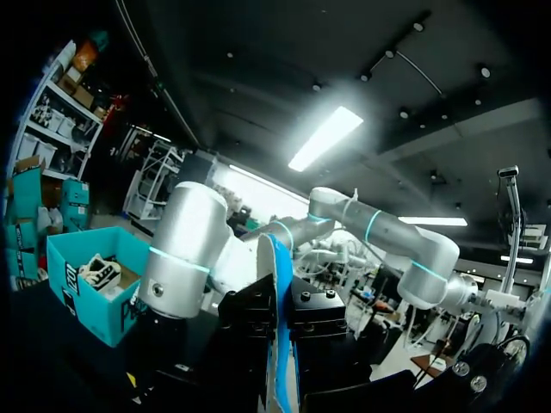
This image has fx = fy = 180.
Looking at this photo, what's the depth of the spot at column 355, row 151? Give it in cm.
Its depth is about 273.5 cm.
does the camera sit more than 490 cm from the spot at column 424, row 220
no
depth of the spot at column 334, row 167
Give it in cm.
About 346.0 cm.
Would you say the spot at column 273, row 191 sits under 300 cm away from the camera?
no
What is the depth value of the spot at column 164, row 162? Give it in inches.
About 126.5 in from the camera.
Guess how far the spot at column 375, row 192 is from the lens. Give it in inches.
Maybe 146.0 in.
